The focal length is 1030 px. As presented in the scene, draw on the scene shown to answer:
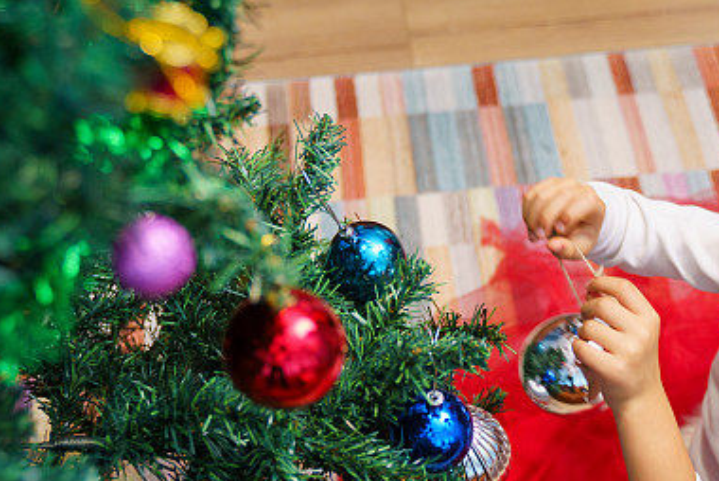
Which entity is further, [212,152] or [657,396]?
[657,396]

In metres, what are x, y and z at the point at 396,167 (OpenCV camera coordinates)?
(0.06, -0.11, 1.62)

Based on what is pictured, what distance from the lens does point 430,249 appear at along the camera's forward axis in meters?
1.52

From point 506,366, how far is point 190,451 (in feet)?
1.95

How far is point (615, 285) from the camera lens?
826mm

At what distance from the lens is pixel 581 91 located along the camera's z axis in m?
1.69

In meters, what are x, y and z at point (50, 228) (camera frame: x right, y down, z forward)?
(-0.11, 0.00, 0.38)

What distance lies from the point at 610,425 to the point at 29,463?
71cm

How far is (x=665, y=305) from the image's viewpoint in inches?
46.5

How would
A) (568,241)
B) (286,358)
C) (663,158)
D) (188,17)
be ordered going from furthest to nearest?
(663,158), (568,241), (286,358), (188,17)

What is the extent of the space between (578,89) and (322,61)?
44 centimetres

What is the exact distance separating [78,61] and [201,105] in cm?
14

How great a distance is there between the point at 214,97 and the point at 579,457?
0.70 m

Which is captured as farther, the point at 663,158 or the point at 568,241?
the point at 663,158

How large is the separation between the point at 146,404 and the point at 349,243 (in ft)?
0.70

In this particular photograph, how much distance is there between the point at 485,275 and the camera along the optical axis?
1.46 metres

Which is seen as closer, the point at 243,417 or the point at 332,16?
the point at 243,417

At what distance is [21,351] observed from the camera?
1.59 feet

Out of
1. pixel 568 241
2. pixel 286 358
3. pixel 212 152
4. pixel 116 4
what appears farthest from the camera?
pixel 568 241

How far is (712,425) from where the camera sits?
1.00 m

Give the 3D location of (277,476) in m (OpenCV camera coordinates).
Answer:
(-0.05, 0.14, 0.62)

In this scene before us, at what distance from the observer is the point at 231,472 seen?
65cm

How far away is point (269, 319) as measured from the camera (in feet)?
1.80
